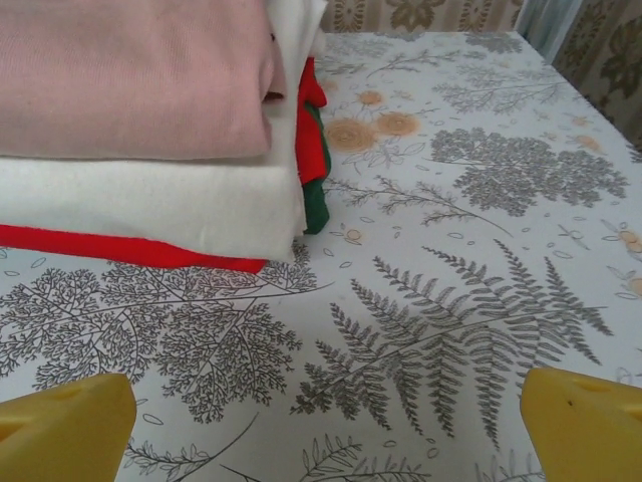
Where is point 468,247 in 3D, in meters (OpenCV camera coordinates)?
(0.081, 0.004, 0.219)

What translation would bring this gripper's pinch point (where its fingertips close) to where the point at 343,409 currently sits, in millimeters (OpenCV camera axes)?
(7, 34, 68)

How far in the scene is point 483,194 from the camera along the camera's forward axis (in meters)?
0.247

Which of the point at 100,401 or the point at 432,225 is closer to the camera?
the point at 100,401

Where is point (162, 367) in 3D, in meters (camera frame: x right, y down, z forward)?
(-0.070, 0.055, 0.169)

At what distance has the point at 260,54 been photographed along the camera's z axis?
123 millimetres

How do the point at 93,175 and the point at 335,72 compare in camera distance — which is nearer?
the point at 93,175

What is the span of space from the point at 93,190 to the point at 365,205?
0.477 feet

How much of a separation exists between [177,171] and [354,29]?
351 mm

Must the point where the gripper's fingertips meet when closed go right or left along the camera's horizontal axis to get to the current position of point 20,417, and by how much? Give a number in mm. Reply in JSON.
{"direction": "left", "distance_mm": 57}

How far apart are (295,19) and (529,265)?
0.565ft

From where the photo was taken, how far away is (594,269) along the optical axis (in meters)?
0.212

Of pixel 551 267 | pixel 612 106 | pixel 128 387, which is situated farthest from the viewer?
pixel 612 106

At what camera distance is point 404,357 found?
0.579ft

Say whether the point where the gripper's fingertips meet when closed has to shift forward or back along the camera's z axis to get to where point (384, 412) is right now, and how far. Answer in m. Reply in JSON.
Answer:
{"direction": "forward", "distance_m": 0.068}

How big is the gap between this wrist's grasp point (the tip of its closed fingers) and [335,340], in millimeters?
88

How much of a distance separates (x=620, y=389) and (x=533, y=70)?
0.360 m

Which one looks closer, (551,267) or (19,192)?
(19,192)

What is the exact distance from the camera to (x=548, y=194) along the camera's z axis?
0.818 feet

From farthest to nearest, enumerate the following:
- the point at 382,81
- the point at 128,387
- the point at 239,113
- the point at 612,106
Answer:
the point at 612,106 → the point at 382,81 → the point at 239,113 → the point at 128,387

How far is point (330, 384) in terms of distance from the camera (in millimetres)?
168

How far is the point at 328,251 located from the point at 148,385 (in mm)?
106

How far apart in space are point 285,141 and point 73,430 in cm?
12.2

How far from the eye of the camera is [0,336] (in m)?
0.174

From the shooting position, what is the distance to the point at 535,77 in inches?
13.69

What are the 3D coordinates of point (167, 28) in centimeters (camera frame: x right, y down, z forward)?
(-4.8, -6.5, 11.8)

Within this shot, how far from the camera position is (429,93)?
0.321 metres
